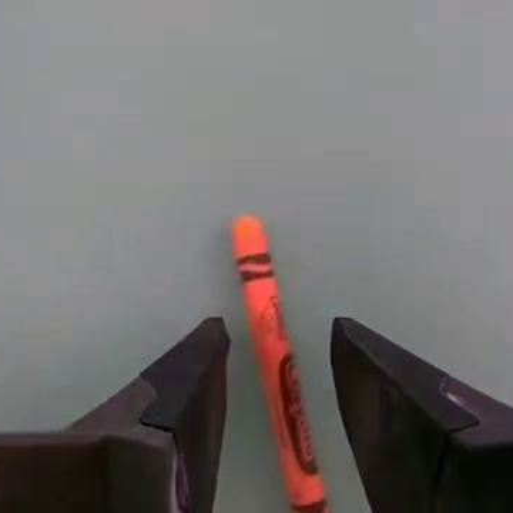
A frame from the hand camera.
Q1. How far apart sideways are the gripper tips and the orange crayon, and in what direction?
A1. Just about 0.3 in to the left.

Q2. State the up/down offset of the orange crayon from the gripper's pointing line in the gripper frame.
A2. Go 0.9 in up.

